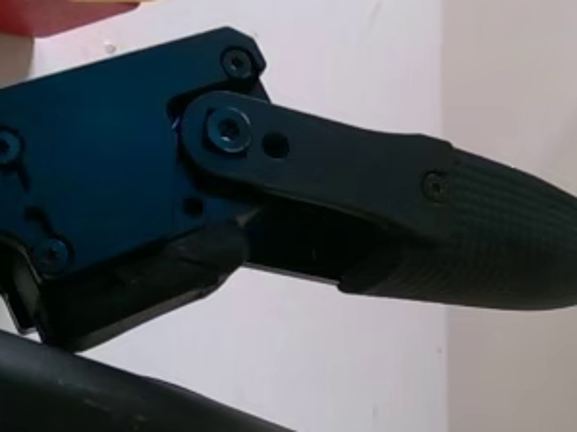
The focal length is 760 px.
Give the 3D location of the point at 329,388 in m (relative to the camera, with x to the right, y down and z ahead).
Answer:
(0.024, 0.105, 0.455)

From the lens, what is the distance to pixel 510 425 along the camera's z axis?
0.69 meters

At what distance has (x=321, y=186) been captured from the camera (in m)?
0.09

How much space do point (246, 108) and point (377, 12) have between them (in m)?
0.57

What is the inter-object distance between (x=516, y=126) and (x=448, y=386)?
0.31 m

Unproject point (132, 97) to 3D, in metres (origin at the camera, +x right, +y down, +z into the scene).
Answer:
(-0.018, -0.014, 0.090)

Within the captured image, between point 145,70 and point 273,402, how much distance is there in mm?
322

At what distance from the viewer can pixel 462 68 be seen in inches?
35.43

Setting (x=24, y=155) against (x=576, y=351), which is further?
(x=576, y=351)

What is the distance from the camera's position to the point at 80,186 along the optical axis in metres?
0.09

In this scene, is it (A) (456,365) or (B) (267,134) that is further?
(A) (456,365)

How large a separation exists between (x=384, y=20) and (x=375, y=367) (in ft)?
0.98

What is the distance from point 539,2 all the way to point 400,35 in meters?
0.32

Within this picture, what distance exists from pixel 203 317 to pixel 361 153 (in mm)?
265

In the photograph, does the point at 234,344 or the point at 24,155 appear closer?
the point at 24,155

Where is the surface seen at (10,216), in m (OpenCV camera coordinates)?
(-0.030, 0.000, 0.081)

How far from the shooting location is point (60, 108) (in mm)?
87

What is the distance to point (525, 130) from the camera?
84.4 cm

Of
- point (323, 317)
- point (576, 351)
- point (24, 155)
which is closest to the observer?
point (24, 155)

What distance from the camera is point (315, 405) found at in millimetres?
435

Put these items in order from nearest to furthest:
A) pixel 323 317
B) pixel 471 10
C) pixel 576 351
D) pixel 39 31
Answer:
pixel 39 31
pixel 323 317
pixel 576 351
pixel 471 10

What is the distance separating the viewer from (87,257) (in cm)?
8.3

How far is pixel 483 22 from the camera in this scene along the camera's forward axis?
36.37 inches
